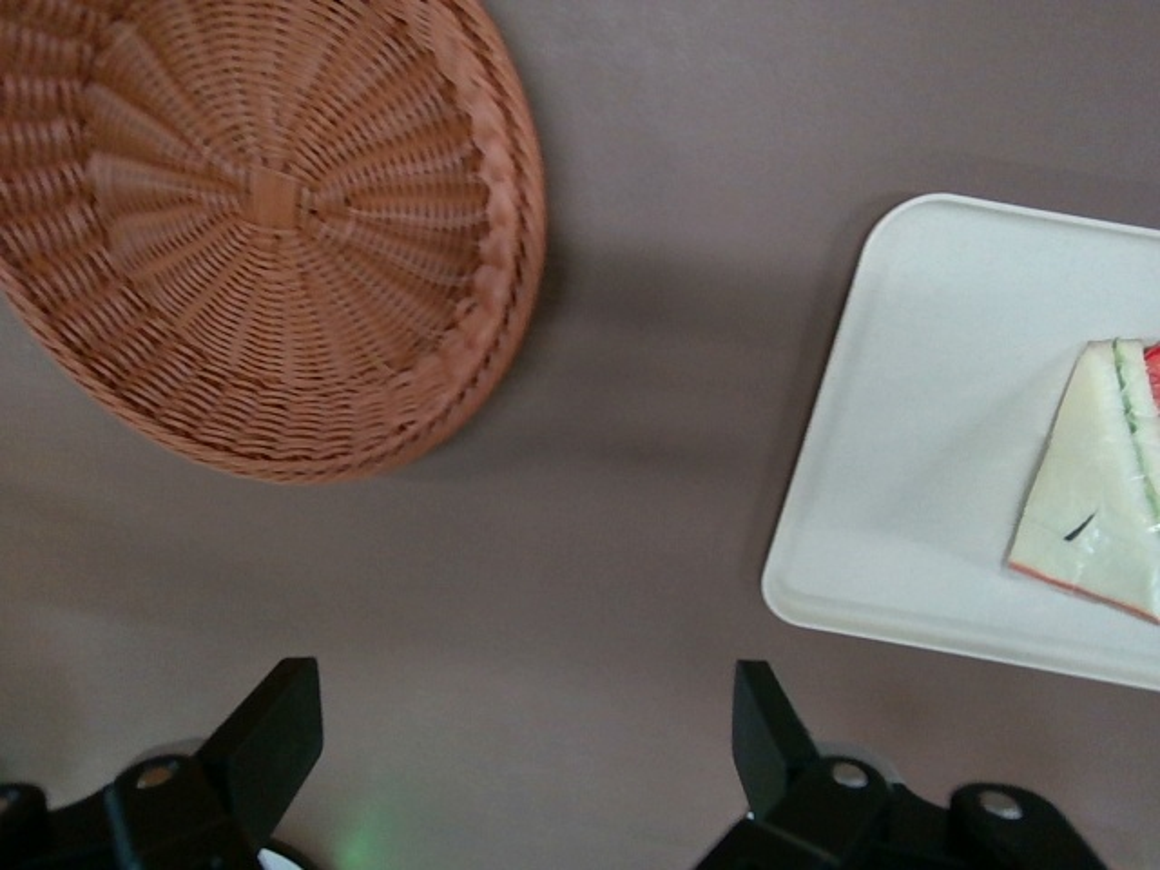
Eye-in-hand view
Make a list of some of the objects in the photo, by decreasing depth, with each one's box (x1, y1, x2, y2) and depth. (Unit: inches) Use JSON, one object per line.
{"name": "brown wicker basket", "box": [0, 0, 546, 482], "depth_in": 14.8}
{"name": "white rectangular tray", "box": [763, 194, 1160, 689], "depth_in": 14.6}
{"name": "wrapped sandwich", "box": [1008, 339, 1160, 622], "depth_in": 14.2}

